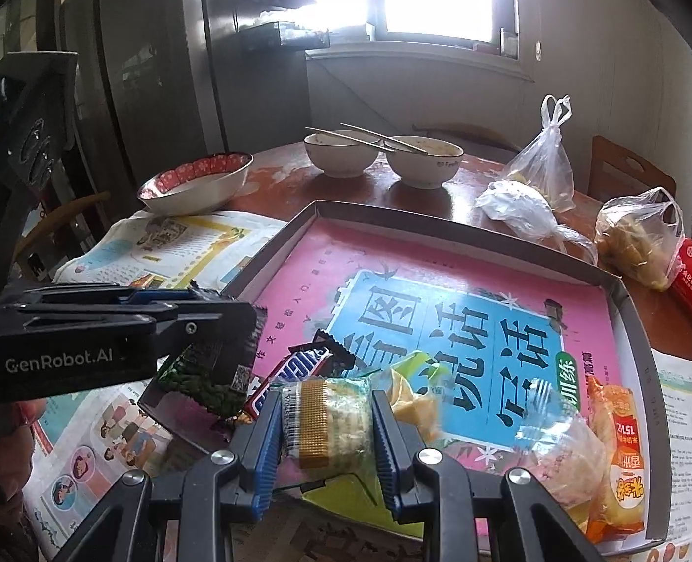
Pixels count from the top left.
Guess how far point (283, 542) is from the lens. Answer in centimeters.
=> 10 cm
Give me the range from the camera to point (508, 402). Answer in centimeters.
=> 15 cm
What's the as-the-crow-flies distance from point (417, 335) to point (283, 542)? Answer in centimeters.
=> 15 cm
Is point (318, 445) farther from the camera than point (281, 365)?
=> no
